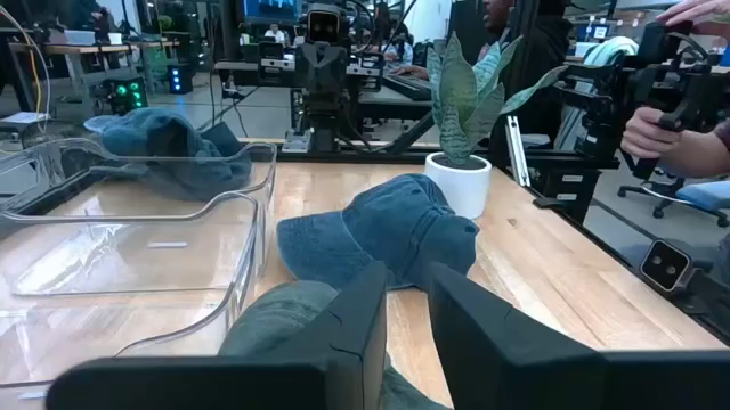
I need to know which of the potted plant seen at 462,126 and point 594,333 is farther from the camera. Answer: Of the potted plant seen at 462,126 and point 594,333, the one with the larger depth is the potted plant seen at 462,126.
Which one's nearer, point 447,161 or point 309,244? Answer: Between point 447,161 and point 309,244, the one closer to the camera is point 309,244.
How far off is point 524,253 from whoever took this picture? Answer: The camera is separated from point 524,253 by 468mm.
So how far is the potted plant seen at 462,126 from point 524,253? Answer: The segment joining the potted plant seen at 462,126 and point 524,253 has a length of 186mm.
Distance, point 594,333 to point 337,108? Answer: Between point 594,333 and point 337,108, the distance is 536mm.
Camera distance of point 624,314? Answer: The depth at point 624,314 is 367mm.
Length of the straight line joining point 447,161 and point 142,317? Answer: As the crow flies, point 447,161 to point 142,317 is 443mm.
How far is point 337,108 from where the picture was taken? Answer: Point 337,108 lies at roughly 690mm from the camera.
